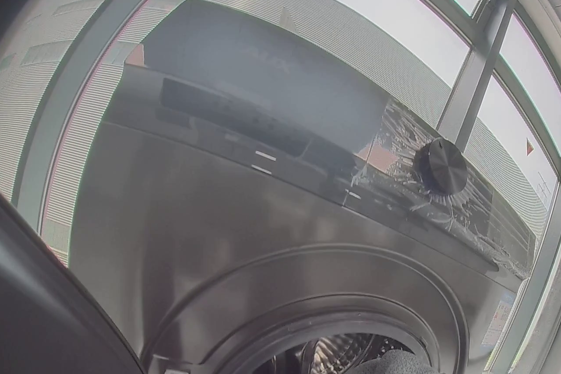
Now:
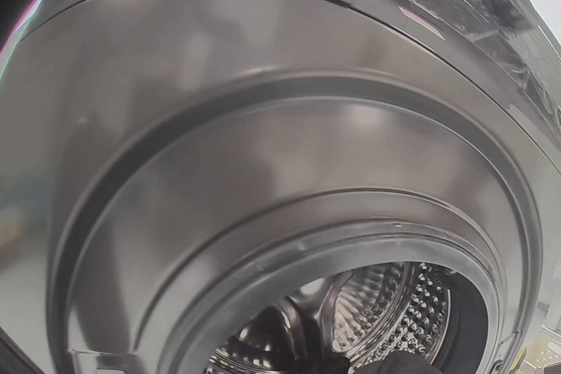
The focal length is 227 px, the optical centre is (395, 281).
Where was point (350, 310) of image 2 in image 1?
[326, 352]
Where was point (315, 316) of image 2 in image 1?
[297, 354]
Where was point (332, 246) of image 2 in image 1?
[328, 326]
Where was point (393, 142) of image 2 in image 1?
[365, 275]
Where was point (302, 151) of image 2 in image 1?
[319, 281]
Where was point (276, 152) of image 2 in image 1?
[307, 281]
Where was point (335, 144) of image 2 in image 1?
[335, 278]
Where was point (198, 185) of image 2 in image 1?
[268, 292]
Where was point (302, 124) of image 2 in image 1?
[320, 269]
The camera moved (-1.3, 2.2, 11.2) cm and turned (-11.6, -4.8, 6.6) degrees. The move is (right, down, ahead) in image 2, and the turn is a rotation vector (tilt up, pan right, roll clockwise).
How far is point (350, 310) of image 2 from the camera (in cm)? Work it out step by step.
Match in image 1: (326, 352)
Lens distortion: small
Corrected for the turn = (326, 352) rotated by (11.6, 4.8, -6.6) degrees = (354, 309)
Disparity in x = 354 - 350 = 4 px, too small to triangulate
Depth ~ 48.4 cm
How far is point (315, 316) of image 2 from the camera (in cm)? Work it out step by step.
Match in image 1: (297, 354)
Lens distortion: too large to triangulate
Depth ~ 42.2 cm
